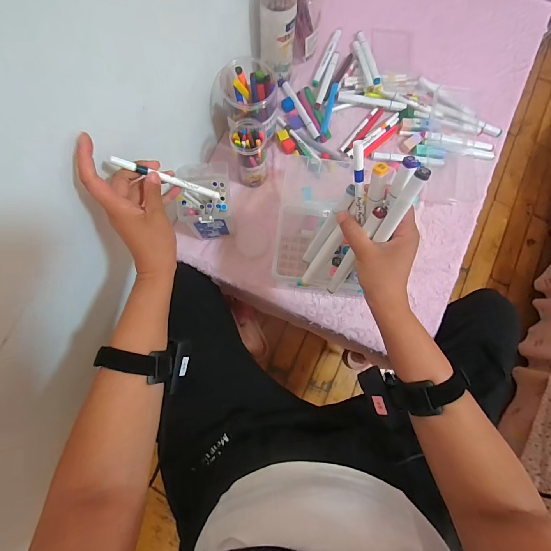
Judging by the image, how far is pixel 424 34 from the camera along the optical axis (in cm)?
71.9

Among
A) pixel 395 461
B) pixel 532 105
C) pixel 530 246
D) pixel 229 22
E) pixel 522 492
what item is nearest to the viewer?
pixel 522 492

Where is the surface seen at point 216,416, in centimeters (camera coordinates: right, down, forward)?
(-9.0, 21.6, 47.4)

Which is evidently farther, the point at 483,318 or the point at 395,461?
the point at 483,318

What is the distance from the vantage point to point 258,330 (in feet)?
3.286

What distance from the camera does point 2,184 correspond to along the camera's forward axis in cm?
47.5

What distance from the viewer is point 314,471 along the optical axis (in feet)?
1.186

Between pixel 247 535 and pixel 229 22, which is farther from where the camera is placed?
pixel 229 22

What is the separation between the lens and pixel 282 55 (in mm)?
605

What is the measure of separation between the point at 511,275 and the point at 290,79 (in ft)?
3.319

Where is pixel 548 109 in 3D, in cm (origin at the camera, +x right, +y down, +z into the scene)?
(114.4, -69.5, 129.4)

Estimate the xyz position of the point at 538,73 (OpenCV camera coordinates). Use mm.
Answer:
(1121, -860, 1317)

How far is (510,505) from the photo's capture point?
0.925 ft

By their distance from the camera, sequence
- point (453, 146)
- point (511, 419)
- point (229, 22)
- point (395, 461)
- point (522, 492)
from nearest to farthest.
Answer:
1. point (522, 492)
2. point (395, 461)
3. point (229, 22)
4. point (453, 146)
5. point (511, 419)

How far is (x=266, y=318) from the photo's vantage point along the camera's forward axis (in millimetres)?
1043

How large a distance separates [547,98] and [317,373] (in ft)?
4.953

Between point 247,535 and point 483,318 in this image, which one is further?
point 483,318

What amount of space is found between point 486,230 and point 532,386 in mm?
544

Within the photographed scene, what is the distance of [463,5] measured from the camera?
0.724 m

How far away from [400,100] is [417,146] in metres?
0.106

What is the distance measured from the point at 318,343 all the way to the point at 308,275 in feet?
2.147

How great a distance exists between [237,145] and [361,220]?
0.959 ft

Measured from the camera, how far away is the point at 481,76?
693 millimetres
